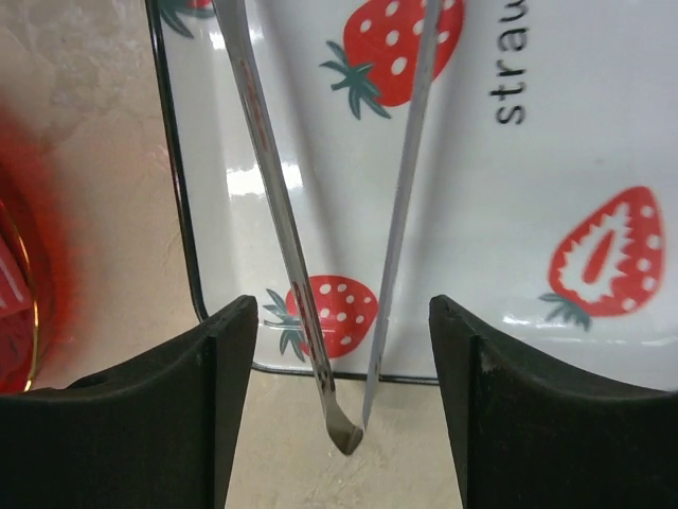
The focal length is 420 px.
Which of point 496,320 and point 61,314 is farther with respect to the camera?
point 61,314

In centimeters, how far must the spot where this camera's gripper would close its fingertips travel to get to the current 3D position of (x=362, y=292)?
6.8

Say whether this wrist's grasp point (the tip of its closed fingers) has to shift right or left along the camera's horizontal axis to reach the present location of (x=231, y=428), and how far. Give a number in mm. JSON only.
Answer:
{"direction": "left", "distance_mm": 31}

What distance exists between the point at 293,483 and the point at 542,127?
251mm

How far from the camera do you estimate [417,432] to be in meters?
0.236

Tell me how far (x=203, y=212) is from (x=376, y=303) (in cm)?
10.3

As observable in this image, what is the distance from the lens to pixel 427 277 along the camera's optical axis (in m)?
0.207

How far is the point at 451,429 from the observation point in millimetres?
123

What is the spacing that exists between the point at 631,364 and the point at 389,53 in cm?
18.0

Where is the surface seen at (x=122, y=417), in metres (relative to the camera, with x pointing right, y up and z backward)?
(-0.033, -0.023, -0.061)

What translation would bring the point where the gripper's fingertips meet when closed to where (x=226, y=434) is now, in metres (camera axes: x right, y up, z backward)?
(-0.031, -0.031, 0.038)

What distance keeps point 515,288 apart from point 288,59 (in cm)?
15.3

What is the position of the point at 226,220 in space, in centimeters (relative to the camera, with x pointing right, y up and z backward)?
(-6.4, 2.2, -22.3)

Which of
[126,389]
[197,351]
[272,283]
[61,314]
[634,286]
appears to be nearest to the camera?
[126,389]

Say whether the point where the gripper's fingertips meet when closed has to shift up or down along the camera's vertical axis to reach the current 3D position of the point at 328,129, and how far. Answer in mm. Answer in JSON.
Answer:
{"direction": "up", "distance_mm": 78}

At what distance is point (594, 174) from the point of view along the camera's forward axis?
177 mm

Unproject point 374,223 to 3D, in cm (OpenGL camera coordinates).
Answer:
(1.4, 1.8, -20.7)

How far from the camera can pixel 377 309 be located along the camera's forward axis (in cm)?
21.8

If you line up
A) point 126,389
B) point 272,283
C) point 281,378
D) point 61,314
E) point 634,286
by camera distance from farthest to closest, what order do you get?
point 61,314
point 281,378
point 272,283
point 634,286
point 126,389

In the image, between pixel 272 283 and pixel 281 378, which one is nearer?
pixel 272 283

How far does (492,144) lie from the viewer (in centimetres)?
18.5

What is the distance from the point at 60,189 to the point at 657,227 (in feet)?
1.039

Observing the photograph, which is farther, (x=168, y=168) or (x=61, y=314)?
(x=61, y=314)

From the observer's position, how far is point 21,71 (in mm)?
234

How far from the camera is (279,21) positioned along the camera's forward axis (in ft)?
0.629

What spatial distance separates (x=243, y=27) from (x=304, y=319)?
147 millimetres

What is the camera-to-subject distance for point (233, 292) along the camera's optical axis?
233mm
